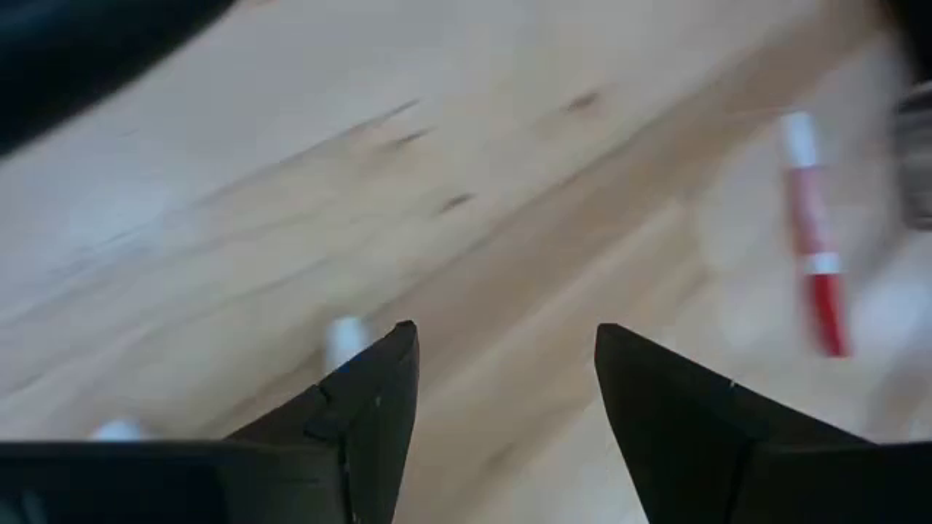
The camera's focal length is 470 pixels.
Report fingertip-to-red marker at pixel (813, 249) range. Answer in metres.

0.234

